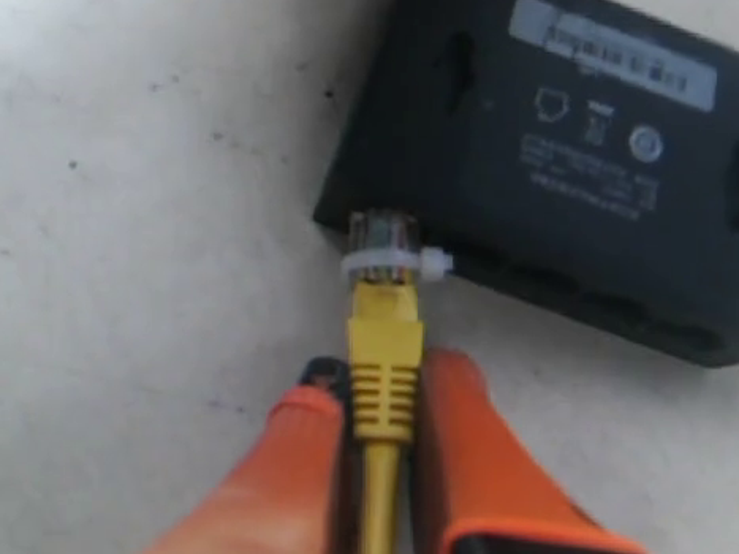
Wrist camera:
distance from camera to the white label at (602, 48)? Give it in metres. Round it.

0.13 metres or so.

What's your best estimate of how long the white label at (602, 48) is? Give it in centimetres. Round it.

Maybe 4 centimetres.

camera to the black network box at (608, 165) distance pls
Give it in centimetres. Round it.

The black network box at (608, 165) sits about 13 centimetres away.

